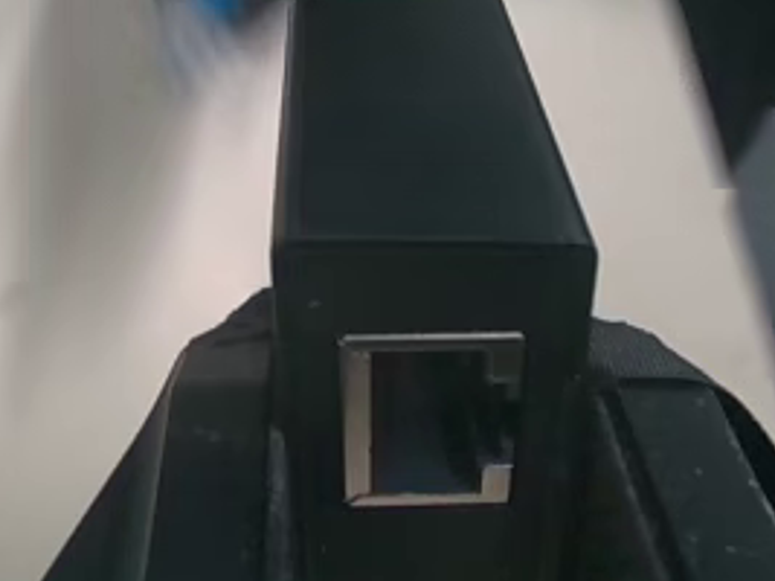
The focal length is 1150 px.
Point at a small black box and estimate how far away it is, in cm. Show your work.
Pixel: (433, 242)
Edges: (277, 397), (570, 397)
Span in the image = 570 - 277 = 293 px
True span ~ 1.9 cm
Depth = focal length * true span / span in the image = 1150 * 1.9 / 293 = 7.5 cm
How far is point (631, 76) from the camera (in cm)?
33.7
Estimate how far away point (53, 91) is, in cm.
25.0
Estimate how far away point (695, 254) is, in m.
0.29
